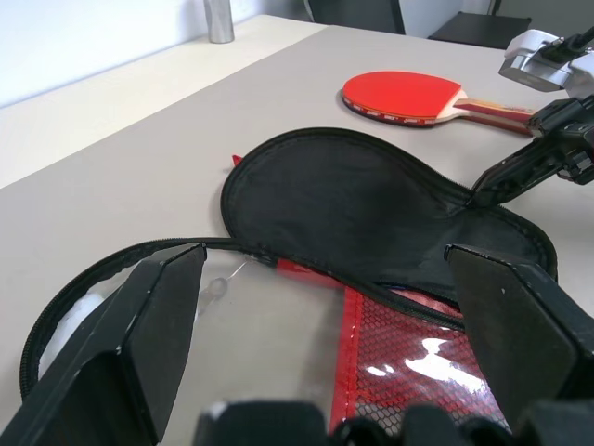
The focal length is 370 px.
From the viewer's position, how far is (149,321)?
0.214ft

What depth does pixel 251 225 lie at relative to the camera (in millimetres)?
277

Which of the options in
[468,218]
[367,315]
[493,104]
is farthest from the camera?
[493,104]

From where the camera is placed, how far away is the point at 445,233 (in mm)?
281

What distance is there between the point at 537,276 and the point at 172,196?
29.7cm

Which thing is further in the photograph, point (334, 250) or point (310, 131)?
point (310, 131)

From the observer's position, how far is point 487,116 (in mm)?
428

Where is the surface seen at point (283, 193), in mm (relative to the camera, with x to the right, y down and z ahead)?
(-14, -26, 308)

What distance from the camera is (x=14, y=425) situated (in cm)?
5.1

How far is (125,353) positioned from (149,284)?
0.015 m

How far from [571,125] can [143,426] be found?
0.927 feet

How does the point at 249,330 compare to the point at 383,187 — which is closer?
the point at 249,330

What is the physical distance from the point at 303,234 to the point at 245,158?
4.13 inches

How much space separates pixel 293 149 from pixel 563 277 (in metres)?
0.245

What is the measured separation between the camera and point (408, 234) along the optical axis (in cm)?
27.9

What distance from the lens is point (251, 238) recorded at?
265 mm

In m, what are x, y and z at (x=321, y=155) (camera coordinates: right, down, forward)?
(0.020, -0.066, 0.349)

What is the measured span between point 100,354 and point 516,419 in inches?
3.03

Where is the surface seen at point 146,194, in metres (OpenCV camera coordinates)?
(-0.137, -0.027, 0.321)

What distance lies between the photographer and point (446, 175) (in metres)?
0.366

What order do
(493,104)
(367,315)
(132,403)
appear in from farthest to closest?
(493,104)
(367,315)
(132,403)

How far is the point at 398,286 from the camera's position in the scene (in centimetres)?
22.1

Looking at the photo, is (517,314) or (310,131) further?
(310,131)
